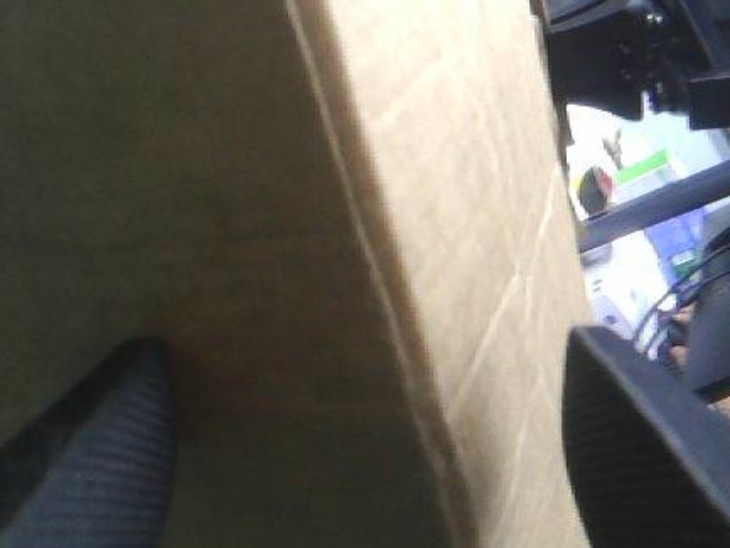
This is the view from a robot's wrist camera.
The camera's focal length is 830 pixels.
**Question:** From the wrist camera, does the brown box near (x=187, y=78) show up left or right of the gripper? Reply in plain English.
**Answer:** Horizontally, the brown box near (x=187, y=78) is offset from the gripper to the left.

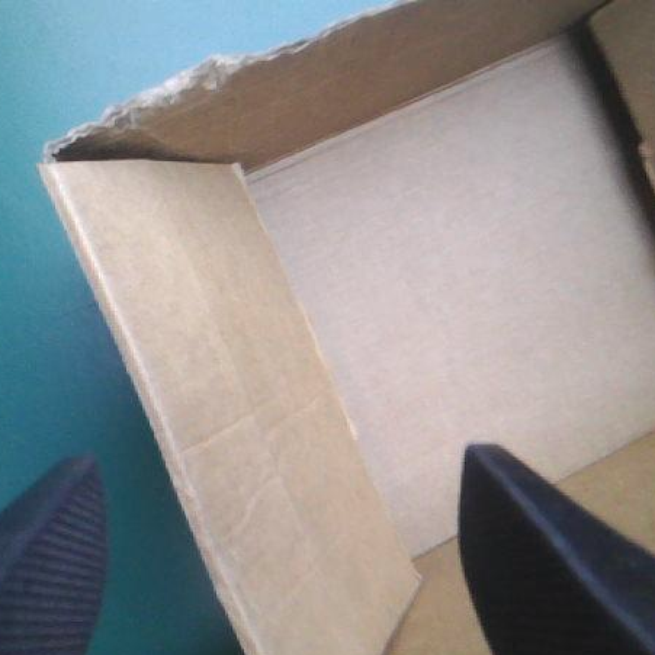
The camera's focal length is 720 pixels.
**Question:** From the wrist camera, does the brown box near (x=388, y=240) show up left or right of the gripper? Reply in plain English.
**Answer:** Horizontally, the brown box near (x=388, y=240) is offset from the gripper to the right.

